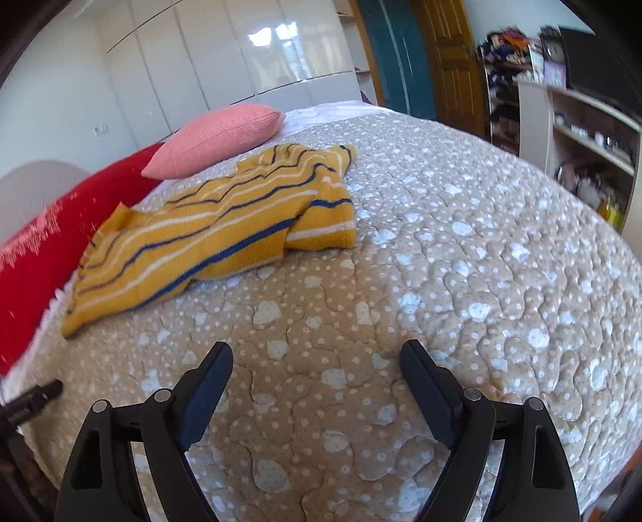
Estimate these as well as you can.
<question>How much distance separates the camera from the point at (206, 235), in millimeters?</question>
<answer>Roughly 159 millimeters.</answer>
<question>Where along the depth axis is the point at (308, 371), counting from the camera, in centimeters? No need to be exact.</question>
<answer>11 centimeters.</answer>
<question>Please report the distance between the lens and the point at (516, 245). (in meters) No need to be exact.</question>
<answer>Its depth is about 0.13 meters.</answer>
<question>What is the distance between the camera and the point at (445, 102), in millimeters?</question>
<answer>It's about 2094 millimeters away.</answer>
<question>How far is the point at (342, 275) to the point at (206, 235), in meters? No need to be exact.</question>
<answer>About 0.10 meters, straight-line.</answer>
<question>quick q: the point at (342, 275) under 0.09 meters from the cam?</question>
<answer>no</answer>
